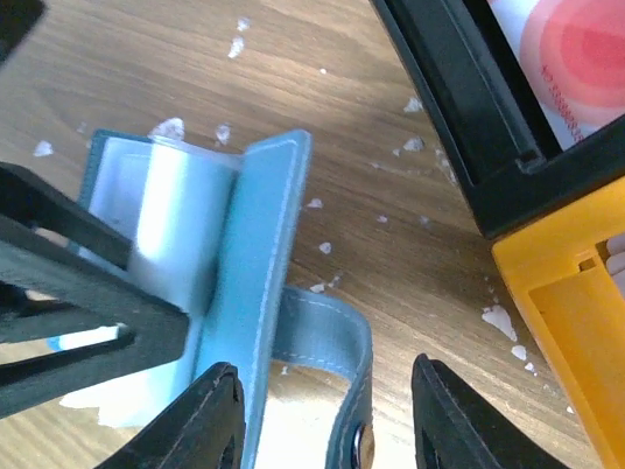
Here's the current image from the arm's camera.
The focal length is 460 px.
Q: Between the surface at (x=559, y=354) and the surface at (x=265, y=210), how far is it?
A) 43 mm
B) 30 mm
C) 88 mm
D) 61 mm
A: C) 88 mm
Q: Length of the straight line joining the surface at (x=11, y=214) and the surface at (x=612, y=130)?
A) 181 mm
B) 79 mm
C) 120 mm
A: A) 181 mm
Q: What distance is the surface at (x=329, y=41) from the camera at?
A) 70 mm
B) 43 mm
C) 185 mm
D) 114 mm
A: C) 185 mm
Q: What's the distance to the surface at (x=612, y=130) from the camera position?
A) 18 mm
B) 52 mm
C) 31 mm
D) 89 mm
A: D) 89 mm
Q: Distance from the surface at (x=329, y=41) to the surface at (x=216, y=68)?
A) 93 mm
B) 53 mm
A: B) 53 mm
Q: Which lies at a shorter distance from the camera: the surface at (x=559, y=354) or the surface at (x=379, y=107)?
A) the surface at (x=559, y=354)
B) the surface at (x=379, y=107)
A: A) the surface at (x=559, y=354)
